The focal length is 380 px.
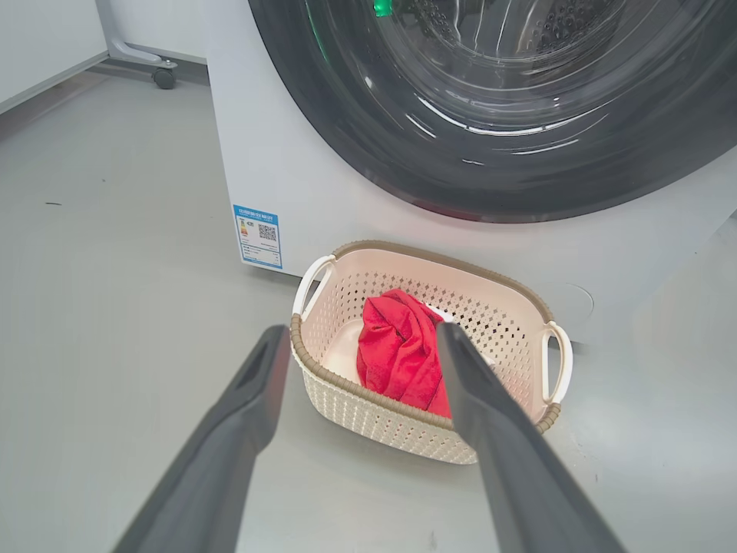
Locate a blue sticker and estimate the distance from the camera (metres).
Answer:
(259, 236), 0.523 metres

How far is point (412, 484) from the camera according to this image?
0.417m

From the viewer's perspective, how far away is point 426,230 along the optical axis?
0.458 meters

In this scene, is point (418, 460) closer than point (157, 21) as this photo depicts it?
Yes

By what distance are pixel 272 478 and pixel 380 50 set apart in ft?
1.418

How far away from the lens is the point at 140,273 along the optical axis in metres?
0.507

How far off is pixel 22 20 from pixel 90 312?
0.719 metres

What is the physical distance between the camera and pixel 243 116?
406 millimetres

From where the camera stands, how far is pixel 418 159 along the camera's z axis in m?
0.384

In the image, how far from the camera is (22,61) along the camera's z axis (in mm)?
748

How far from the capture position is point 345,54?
1.113 feet

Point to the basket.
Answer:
(365, 419)

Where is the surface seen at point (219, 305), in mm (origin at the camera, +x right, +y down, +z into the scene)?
(-201, 40, 505)

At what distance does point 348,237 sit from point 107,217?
38.0 cm

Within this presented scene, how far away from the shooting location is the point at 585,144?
347 mm

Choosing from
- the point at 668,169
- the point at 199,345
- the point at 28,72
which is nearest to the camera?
the point at 668,169

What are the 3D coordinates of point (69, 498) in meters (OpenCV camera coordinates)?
(-0.276, 0.205, 0.321)

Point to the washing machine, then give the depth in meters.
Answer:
(296,153), 0.426 meters

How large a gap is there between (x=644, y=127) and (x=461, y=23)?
185 millimetres

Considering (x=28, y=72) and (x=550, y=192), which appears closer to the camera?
(x=550, y=192)
